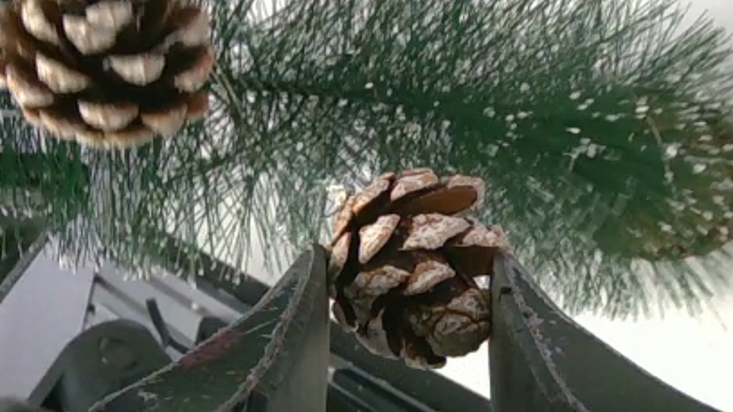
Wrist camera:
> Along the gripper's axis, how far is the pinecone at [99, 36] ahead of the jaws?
12 millimeters.
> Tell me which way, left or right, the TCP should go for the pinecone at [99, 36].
Left.
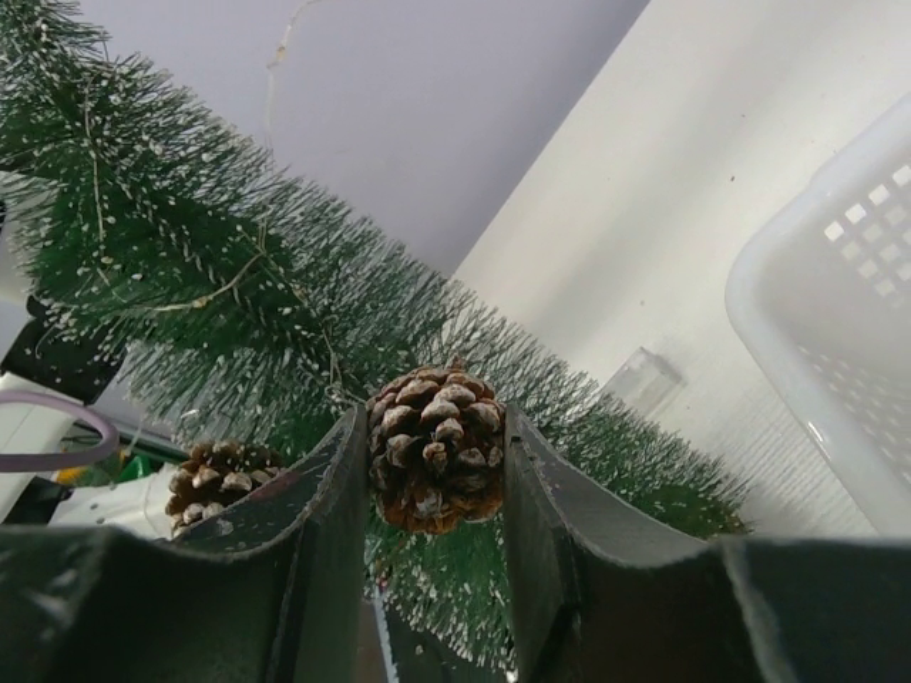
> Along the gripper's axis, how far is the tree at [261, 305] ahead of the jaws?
45 millimeters.
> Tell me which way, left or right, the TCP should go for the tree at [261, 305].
Left.
